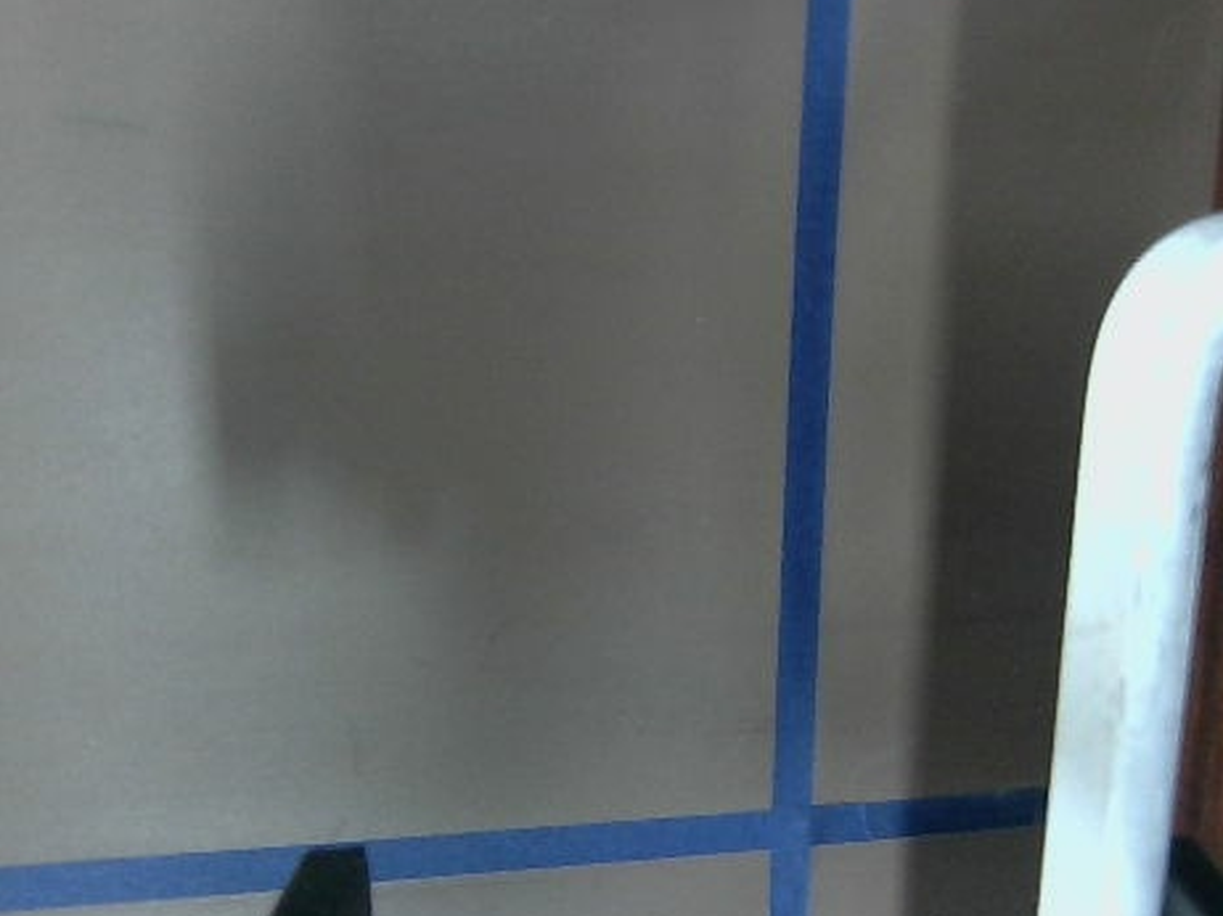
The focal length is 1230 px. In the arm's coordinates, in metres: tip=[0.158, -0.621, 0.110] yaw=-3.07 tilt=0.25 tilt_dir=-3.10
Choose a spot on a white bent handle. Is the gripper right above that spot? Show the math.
White bent handle: at (1189, 297)
Spot straight below the gripper: (570, 629)
Offset right in the picture ~ 0.043 m
Offset up in the picture ~ 0.073 m
Picture right, in the arm's axes = (cos(yaw), sin(yaw)) = (cos(-3.07), sin(-3.07)) = (-0.997, -0.072)
Picture up, in the arm's axes = (-sin(yaw), cos(yaw)) = (0.072, -0.997)
Move = offset right * picture right + offset up * picture up = 0.043 * (-0.997, -0.072) + 0.073 * (0.072, -0.997) = (-0.038, -0.076) m
Target = tip + move = (0.158, -0.621) + (-0.038, -0.076) = (0.120, -0.697) m
Length of the move = sqrt((-0.038)**2 + (-0.076)**2) = 0.085 m
Lined up (within 0.02 m)? 0.085 >= 0.02, so no
